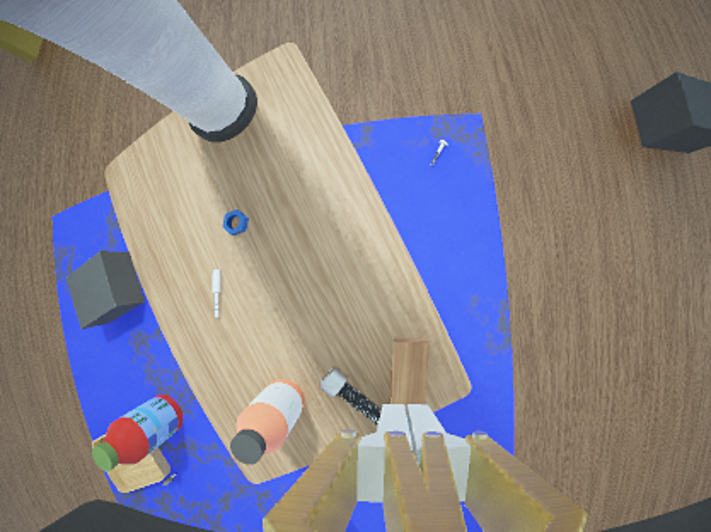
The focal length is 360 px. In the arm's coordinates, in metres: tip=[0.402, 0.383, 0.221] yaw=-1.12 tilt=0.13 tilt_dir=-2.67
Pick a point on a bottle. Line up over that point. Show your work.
Bottle: pixel (266, 422)
Going straight down, the gripper lands at: (394, 331)
Error right in the picture ~ -0.116 m
Error up in the picture ~ -0.072 m
Picture right, in the arm's axes = (cos(yaw), sin(yaw)) = (cos(-1.12), sin(-1.12)) = (0.436, -0.900)
Picture up, in the arm's axes = (-sin(yaw), cos(yaw)) = (0.900, 0.436)
Move = error right * picture right + error up * picture up = -0.116 * (0.436, -0.900) + (-0.072) * (0.900, 0.436) = (-0.115, 0.073) m
Target = tip + move = (0.402, 0.383) + (-0.115, 0.073) = (0.287, 0.456) m
Length of the move = sqrt((-0.115)**2 + 0.073**2) = 0.136 m
Already lined up (within 0.02 m)? 0.136 >= 0.02, so no
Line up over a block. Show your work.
Block: pixel (410, 370)
Going straight down, the gripper lands at: (394, 331)
Error right in the picture ~ 0.017 m
Error up in the picture ~ -0.036 m
Picture right, in the arm's axes = (cos(yaw), sin(yaw)) = (cos(-1.12), sin(-1.12)) = (0.436, -0.900)
Picture up, in the arm's axes = (-sin(yaw), cos(yaw)) = (0.900, 0.436)
Move = error right * picture right + error up * picture up = 0.017 * (0.436, -0.900) + (-0.036) * (0.900, 0.436) = (-0.025, -0.031) m
Target = tip + move = (0.402, 0.383) + (-0.025, -0.031) = (0.377, 0.352) m
Length of the move = sqrt((-0.025)**2 + (-0.031)**2) = 0.040 m
Already lined up (within 0.02 m)? 0.040 >= 0.02, so no
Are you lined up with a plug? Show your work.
Plug: pixel (217, 290)
Going straight down, the gripper lands at: (394, 331)
Error right in the picture ~ -0.206 m
Error up in the picture ~ 0.041 m
Picture right, in the arm's axes = (cos(yaw), sin(yaw)) = (cos(-1.12), sin(-1.12)) = (0.436, -0.900)
Picture up, in the arm's axes = (-sin(yaw), cos(yaw)) = (0.900, 0.436)
Move = error right * picture right + error up * picture up = -0.206 * (0.436, -0.900) + 0.041 * (0.900, 0.436) = (-0.053, 0.203) m
Target = tip + move = (0.402, 0.383) + (-0.053, 0.203) = (0.349, 0.586) m
Length of the move = sqrt((-0.053)**2 + 0.203**2) = 0.210 m
Lined up (within 0.02 m)? 0.210 >= 0.02, so no
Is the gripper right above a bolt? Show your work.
Bolt: pixel (346, 393)
Going straight down, the gripper lands at: (394, 331)
Error right in the picture ~ -0.050 m
Error up in the picture ~ -0.067 m
Picture right, in the arm's axes = (cos(yaw), sin(yaw)) = (cos(-1.12), sin(-1.12)) = (0.436, -0.900)
Picture up, in the arm's axes = (-sin(yaw), cos(yaw)) = (0.900, 0.436)
Move = error right * picture right + error up * picture up = -0.050 * (0.436, -0.900) + (-0.067) * (0.900, 0.436) = (-0.082, 0.016) m
Target = tip + move = (0.402, 0.383) + (-0.082, 0.016) = (0.320, 0.399) m
Length of the move = sqrt((-0.082)**2 + 0.016**2) = 0.084 m
Lined up (within 0.02 m)? 0.084 >= 0.02, so no
